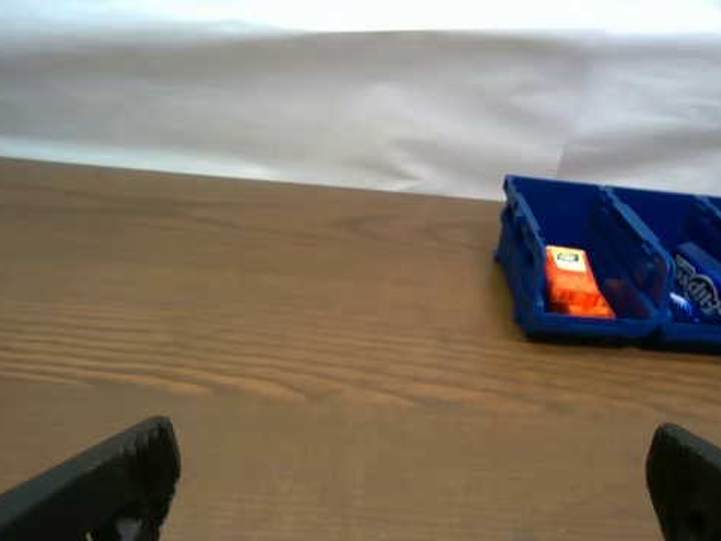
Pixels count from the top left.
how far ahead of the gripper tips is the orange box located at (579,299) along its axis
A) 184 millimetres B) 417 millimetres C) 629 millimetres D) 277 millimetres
D)
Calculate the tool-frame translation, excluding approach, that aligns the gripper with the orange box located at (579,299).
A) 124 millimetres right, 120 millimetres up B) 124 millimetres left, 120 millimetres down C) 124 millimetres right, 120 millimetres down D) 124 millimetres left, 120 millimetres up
C)
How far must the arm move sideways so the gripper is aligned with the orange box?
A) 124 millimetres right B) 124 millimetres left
A)
